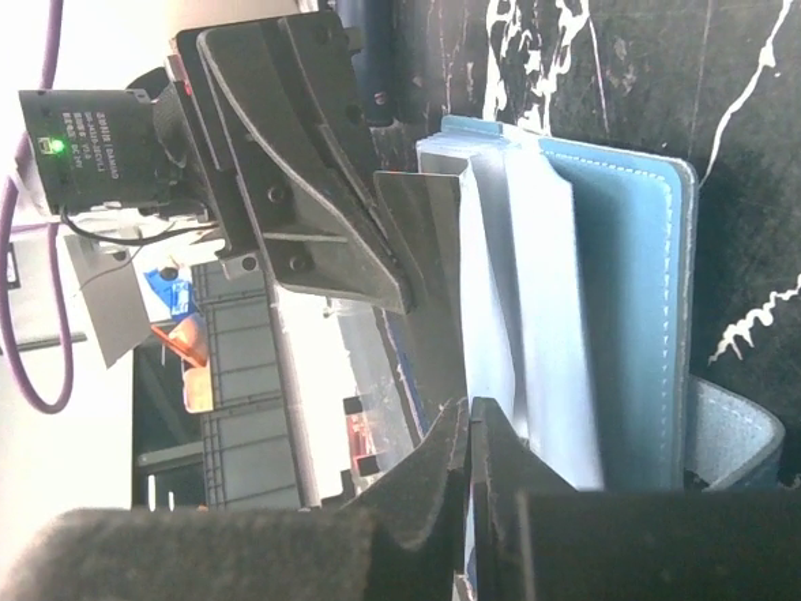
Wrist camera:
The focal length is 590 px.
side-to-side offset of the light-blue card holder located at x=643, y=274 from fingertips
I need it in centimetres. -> 3.8 cm right, approximately.
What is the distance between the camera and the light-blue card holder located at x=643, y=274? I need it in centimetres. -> That's 10.9 cm.
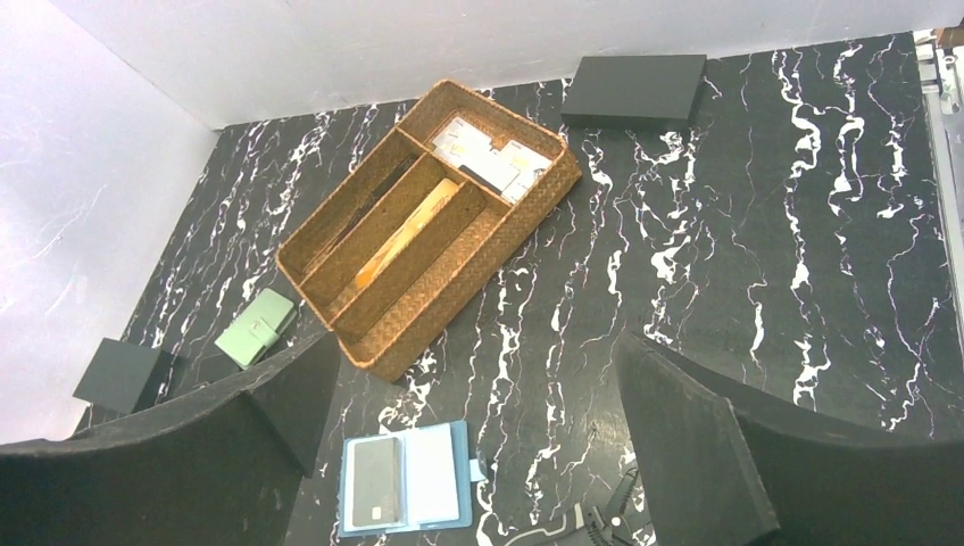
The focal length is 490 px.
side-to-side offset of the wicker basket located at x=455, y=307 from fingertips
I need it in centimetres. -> 2.1 cm left, approximately.
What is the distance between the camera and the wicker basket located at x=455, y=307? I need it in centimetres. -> That's 58.1 cm.
